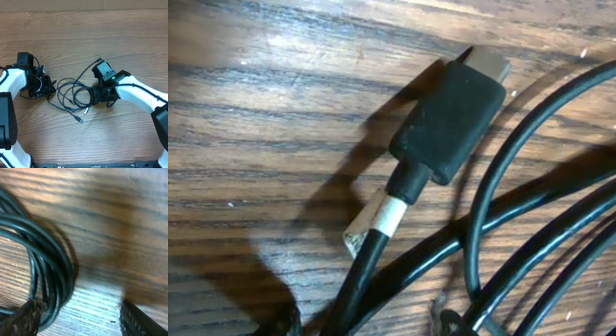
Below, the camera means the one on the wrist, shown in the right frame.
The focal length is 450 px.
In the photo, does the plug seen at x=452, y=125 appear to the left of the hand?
nope
